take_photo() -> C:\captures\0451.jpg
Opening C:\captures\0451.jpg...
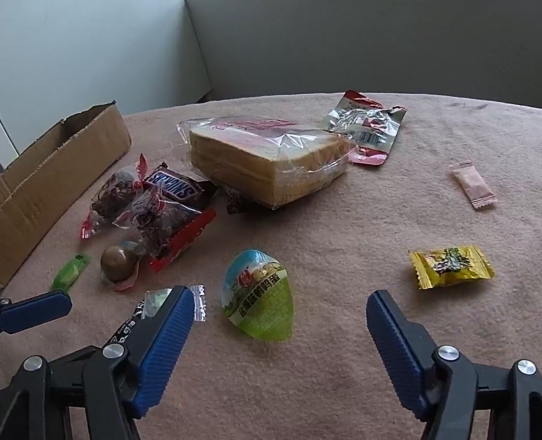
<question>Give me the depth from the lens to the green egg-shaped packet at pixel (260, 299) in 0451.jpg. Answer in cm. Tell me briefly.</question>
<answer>Approximately 14.0 cm.</answer>
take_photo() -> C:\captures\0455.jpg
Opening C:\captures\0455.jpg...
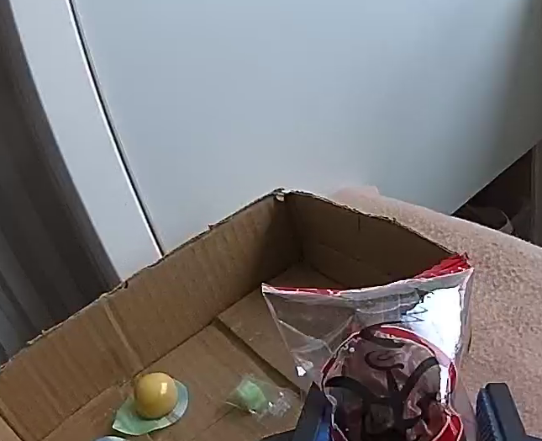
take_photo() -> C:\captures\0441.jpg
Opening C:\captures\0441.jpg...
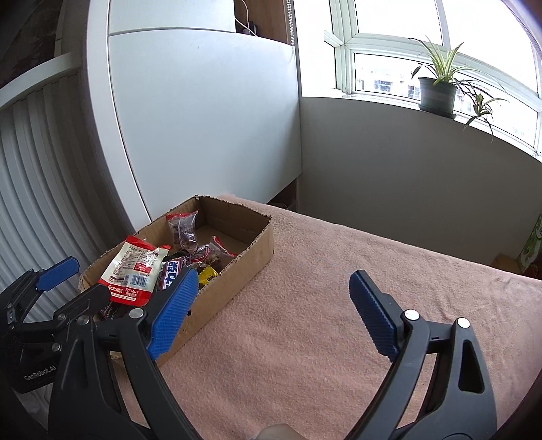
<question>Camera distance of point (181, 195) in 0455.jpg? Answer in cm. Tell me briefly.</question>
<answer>39.1 cm from the camera.</answer>
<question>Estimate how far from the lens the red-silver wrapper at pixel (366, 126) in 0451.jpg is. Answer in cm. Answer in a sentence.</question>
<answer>The red-silver wrapper at pixel (366, 126) in 0451.jpg sits about 24.8 cm away.</answer>
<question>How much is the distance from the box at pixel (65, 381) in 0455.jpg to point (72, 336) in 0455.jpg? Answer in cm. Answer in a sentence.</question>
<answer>It's about 3.0 cm.</answer>
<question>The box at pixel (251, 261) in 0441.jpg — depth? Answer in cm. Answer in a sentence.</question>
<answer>I'd estimate 24.6 cm.</answer>
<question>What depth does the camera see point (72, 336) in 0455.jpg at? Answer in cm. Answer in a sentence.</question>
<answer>The camera is 30.3 cm from point (72, 336) in 0455.jpg.</answer>
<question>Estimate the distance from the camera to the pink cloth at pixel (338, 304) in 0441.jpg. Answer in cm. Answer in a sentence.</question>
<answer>That's 22.5 cm.</answer>
